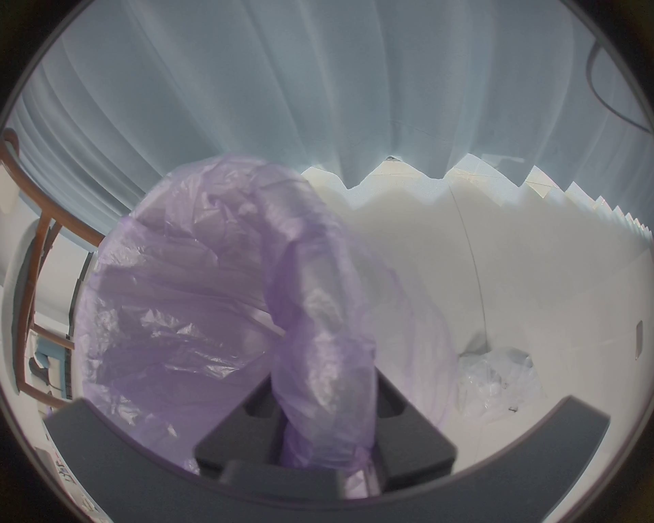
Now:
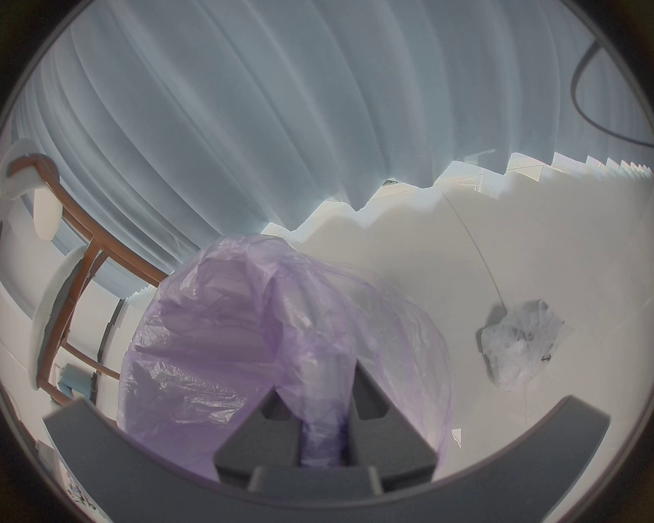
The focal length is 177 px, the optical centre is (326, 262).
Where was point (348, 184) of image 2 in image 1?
[344, 154]
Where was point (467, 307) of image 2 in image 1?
[450, 329]
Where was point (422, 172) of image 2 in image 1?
[436, 160]
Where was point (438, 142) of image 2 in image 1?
[462, 131]
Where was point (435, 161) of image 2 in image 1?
[453, 151]
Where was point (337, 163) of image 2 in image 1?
[336, 127]
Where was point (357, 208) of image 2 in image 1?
[349, 185]
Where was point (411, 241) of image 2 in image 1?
[406, 239]
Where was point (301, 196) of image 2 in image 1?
[284, 159]
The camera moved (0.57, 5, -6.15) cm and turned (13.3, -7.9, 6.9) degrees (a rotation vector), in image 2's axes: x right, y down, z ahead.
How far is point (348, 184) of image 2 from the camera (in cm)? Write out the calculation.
Same point in image 1: (344, 154)
Lens distortion: too large to triangulate
Estimated depth ≈ 37.4 cm
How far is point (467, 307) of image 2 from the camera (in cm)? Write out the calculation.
Same point in image 1: (450, 329)
Lens distortion: too large to triangulate
Estimated depth ≈ 22.9 cm
